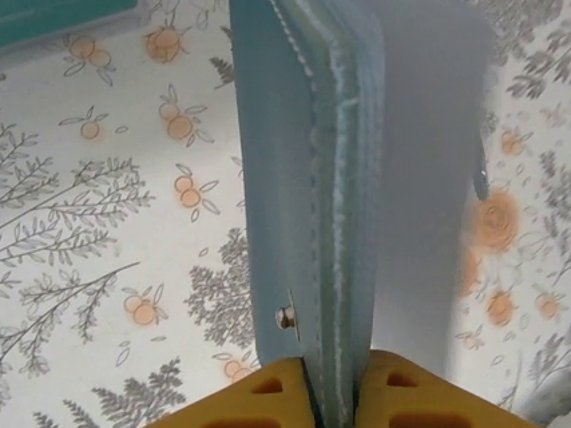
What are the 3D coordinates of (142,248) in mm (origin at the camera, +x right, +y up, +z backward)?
(-71, -17, -268)

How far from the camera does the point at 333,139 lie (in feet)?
0.20

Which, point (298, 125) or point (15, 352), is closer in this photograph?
point (298, 125)

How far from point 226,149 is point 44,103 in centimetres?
9.0

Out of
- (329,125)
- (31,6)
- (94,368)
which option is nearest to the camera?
(329,125)

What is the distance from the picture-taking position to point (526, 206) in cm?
33.3

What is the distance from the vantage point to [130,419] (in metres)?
0.26

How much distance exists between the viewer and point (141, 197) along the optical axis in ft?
0.88

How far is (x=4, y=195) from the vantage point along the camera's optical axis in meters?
0.25

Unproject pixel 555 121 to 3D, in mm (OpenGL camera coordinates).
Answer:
(185, 64, -344)

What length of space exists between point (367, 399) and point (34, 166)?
229 mm

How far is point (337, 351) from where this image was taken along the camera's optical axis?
0.235 feet

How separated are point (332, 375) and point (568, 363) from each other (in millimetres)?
326

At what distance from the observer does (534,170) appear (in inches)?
13.26

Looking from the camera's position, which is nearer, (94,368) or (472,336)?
(94,368)

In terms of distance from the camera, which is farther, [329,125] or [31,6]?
[31,6]

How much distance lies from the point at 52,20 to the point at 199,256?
132mm

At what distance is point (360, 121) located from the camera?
6.0 centimetres

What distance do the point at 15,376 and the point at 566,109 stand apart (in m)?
0.36

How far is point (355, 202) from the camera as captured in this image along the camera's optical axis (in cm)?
6.3

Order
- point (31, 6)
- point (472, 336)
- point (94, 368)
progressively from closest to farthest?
point (31, 6), point (94, 368), point (472, 336)

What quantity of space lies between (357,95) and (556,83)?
34.8cm

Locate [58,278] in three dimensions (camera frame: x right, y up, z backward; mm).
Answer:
(-107, -30, -257)
